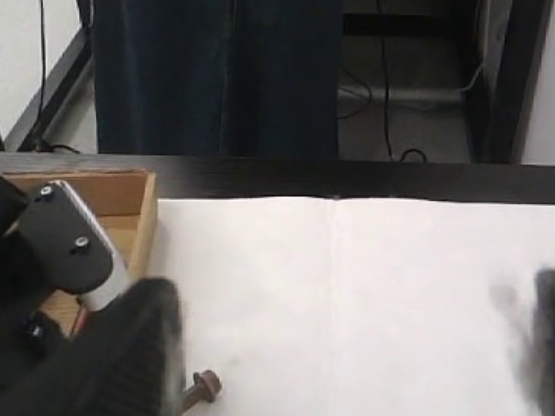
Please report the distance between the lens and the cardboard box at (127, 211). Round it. About 60 cm.
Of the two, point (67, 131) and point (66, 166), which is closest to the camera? Point (66, 166).
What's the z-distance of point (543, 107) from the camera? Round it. About 137 cm.
